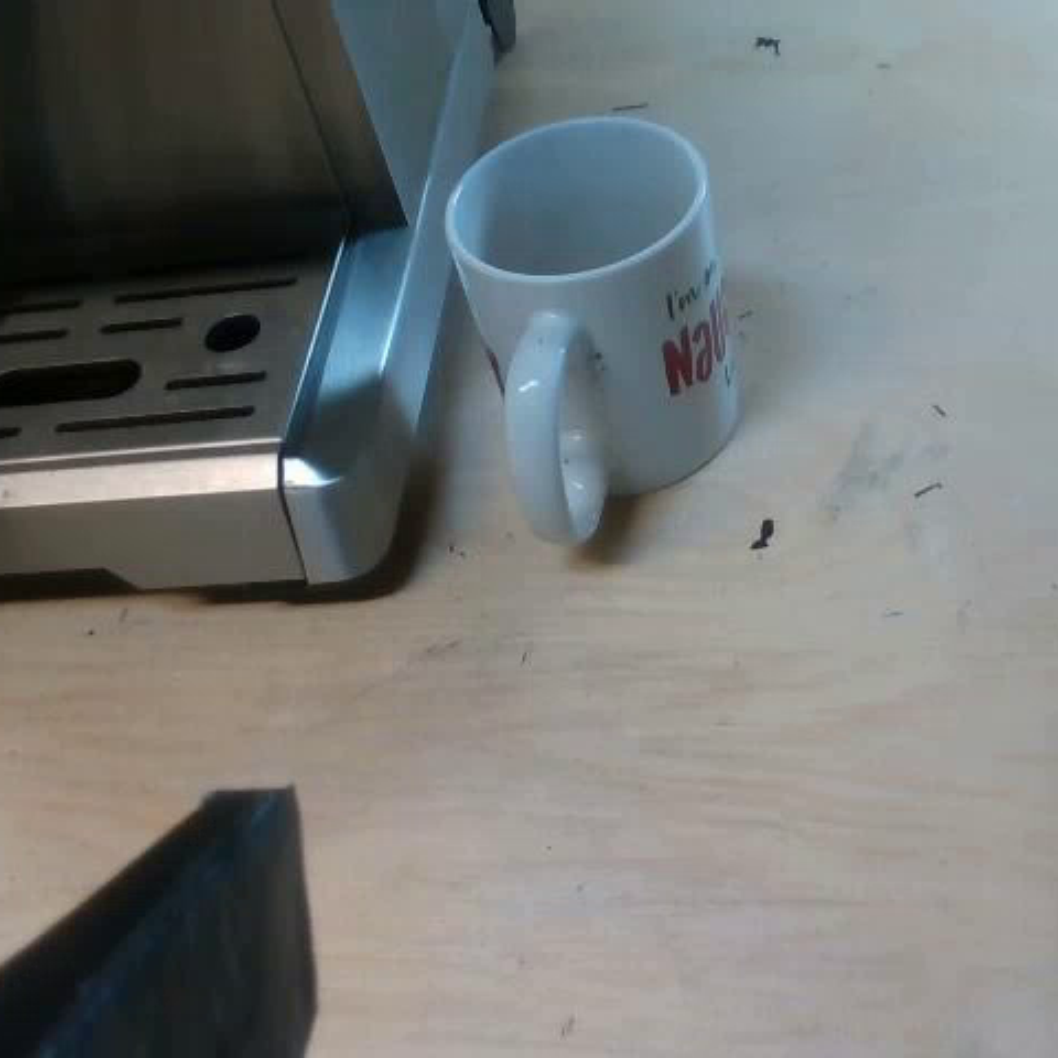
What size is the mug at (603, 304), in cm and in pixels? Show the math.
True size: about 12.3 cm
Endpoints: (555, 123), (653, 487)
Apparent size = sqrt((653 - 555)^2 + (487 - 123)^2) = 377 px
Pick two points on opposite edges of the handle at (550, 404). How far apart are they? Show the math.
True size: about 7.0 cm
Endpoints: (541, 313), (566, 543)
Apparent size = sqrt((566 - 541)^2 + (543 - 313)^2) = 231 px
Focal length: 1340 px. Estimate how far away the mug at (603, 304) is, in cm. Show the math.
Distance from the camera = focal length * true size / apparent size = 1340 * 12.3 / 377 = 43.7 cm
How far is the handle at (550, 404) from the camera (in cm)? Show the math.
Distance from the camera = focal length * true size / apparent size = 1340 * 7.0 / 231 = 40.6 cm
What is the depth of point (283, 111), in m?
0.456
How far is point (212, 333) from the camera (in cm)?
45.9
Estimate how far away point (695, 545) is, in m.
0.443
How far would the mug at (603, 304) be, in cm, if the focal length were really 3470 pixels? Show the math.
Distance from the camera = focal length * true size / apparent size = 3470 * 12.3 / 377 = 113.2 cm
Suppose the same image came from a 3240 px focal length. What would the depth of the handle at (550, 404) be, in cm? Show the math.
Distance from the camera = focal length * true size / apparent size = 3240 * 7.0 / 231 = 98.2 cm
